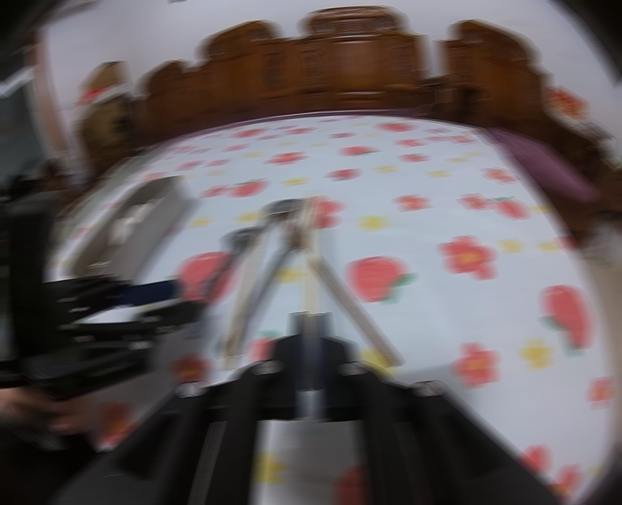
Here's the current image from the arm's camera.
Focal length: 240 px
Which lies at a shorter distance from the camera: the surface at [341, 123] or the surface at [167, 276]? the surface at [167, 276]
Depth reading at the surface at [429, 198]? 0.265 m
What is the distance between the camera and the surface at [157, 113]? 1.327 m
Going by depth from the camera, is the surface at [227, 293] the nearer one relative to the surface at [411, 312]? no
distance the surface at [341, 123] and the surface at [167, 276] 0.520 m
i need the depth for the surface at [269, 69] 1.028 m
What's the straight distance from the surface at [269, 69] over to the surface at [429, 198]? 1.329 m
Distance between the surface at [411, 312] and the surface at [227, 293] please 0.159 m
